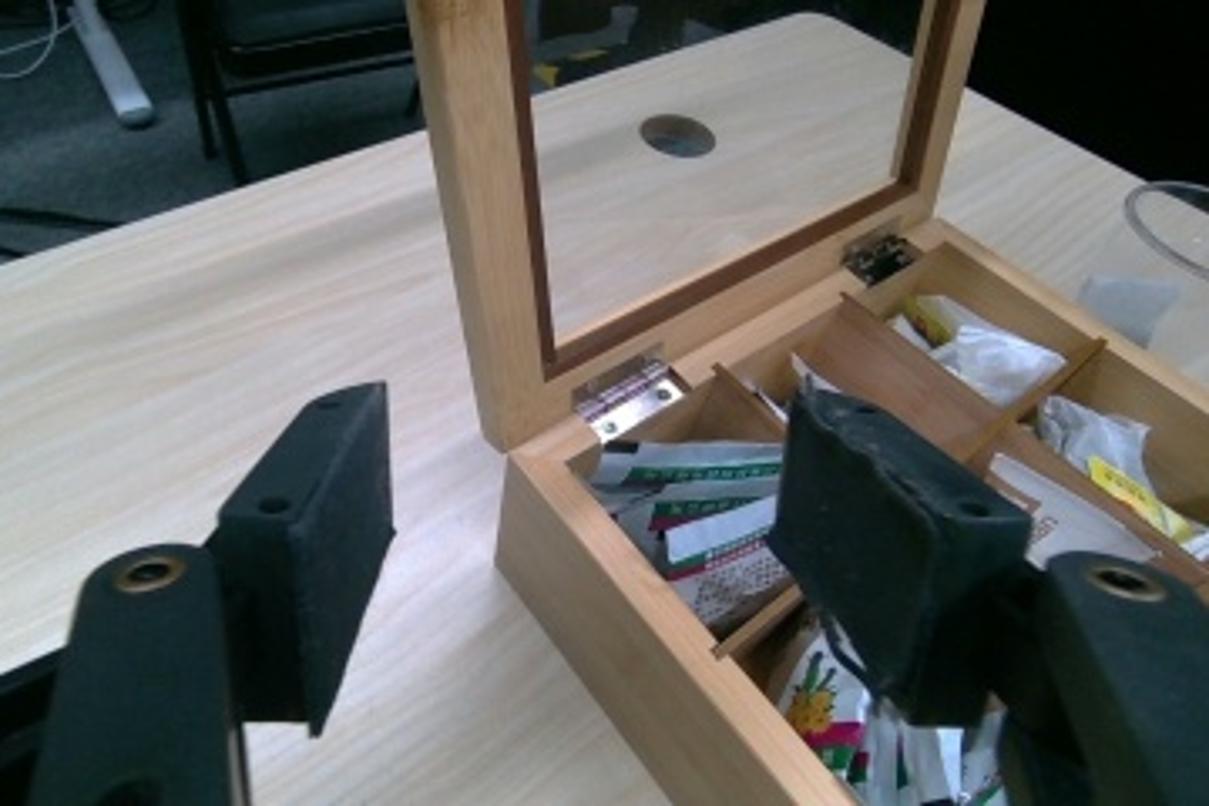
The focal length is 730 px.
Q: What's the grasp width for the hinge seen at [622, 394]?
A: roughly 0.7 inches
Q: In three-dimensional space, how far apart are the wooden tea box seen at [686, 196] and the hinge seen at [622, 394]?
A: roughly 2.6 inches
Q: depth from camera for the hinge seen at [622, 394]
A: roughly 9.3 inches
